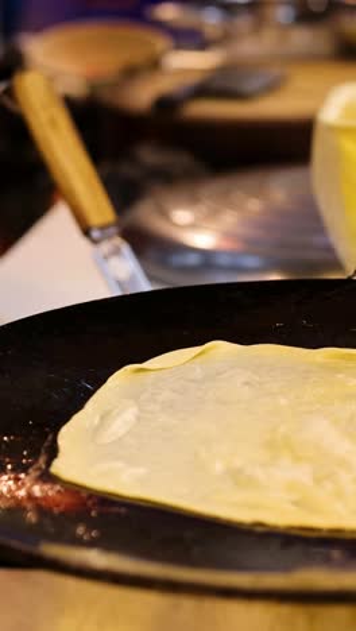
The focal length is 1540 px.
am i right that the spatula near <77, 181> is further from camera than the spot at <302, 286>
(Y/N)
Y
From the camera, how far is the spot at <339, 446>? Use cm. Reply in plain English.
From the viewpoint of this photo, the spot at <339, 446> is 70.5 cm away.
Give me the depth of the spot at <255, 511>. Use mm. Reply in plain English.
Along the camera's viewing axis, the spot at <255, 511> is 669 mm out.
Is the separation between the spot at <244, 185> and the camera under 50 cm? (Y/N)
N
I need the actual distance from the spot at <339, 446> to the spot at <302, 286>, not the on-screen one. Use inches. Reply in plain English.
The segment joining the spot at <339, 446> and the spot at <302, 286> has a length of 5.8 in.
